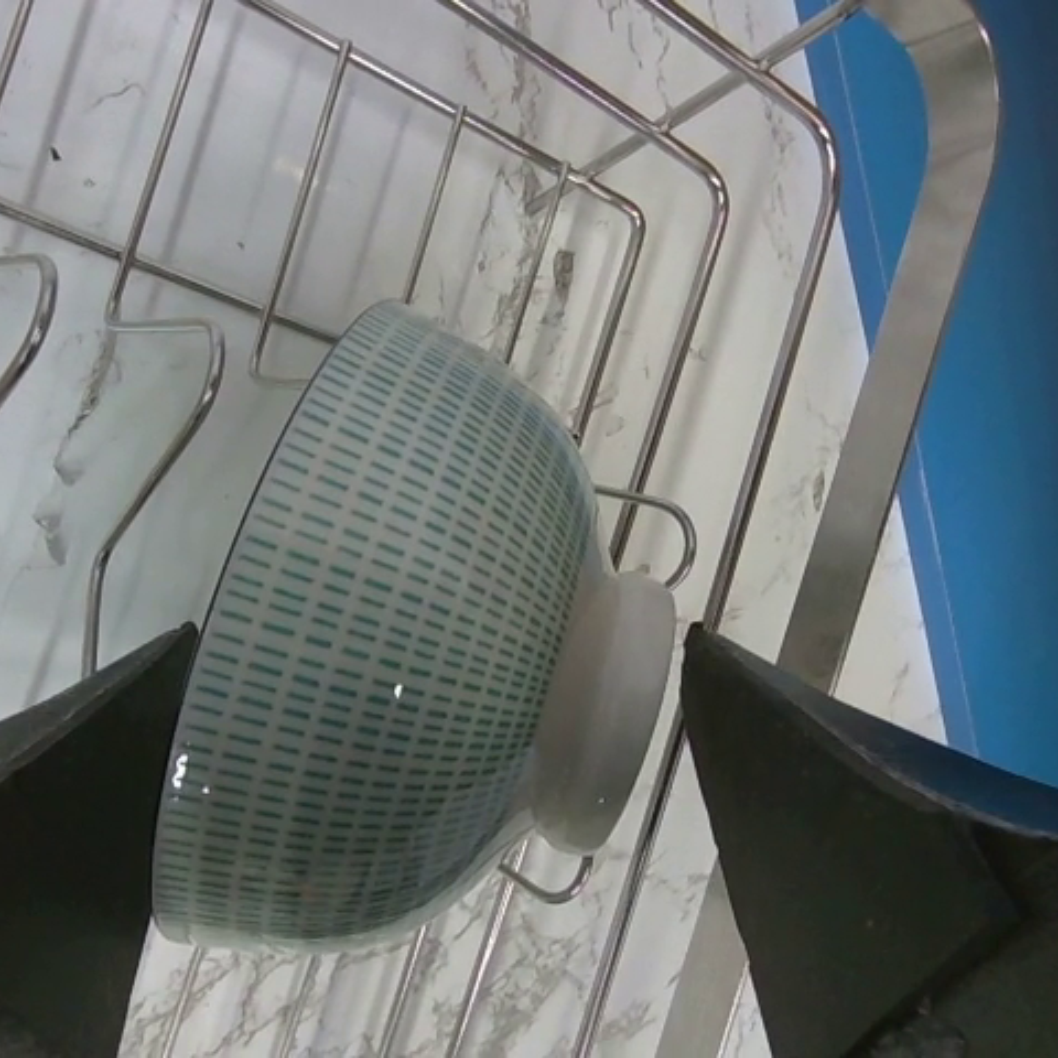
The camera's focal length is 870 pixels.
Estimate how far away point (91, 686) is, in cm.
11.5
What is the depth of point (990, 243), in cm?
31.1
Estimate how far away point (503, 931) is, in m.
0.27
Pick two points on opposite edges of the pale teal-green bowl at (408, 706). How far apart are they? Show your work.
Physical span ≈ 8.6 cm
Edge pixels: (298, 945), (487, 355)
Span in pixels = √((487 - 298)² + (945 - 355)²) = 620 px
